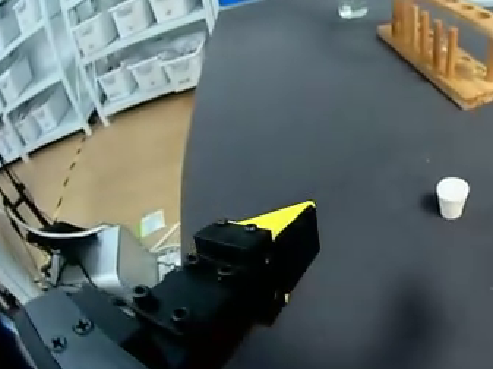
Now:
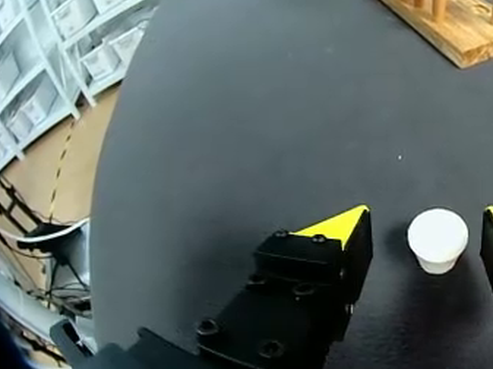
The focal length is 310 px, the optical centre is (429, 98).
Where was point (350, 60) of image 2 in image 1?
[390, 103]
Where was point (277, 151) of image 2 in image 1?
[347, 156]
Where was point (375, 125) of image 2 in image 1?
[410, 142]
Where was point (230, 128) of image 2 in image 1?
[308, 142]
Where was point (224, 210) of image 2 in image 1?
[311, 190]
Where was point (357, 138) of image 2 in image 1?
[400, 150]
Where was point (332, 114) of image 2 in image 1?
[382, 136]
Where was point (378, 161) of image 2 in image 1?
[413, 162]
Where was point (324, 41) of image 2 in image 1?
[369, 89]
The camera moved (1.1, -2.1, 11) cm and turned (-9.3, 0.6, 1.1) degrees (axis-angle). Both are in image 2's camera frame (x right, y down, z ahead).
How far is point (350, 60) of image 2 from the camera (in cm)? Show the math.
Same point in image 1: (390, 103)
Lens distortion: small
Corrected for the turn = (390, 103) rotated by (9.3, -0.6, -1.1) degrees = (386, 53)
Disparity in x = 386 - 350 = 36 px
Pixels from centre = 386 - 429 = -43 px
Depth = (focal length * move right - pixels from centre * move ahead) / disparity = (310 * 1.1 - (-43) * 11) / 36 = (341 - (-473)) / 36 = 814 / 36 = 22.6 cm
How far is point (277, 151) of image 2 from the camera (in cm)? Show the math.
Same point in image 1: (347, 156)
Lens distortion: too large to triangulate
Estimated depth ~ 16.0 cm
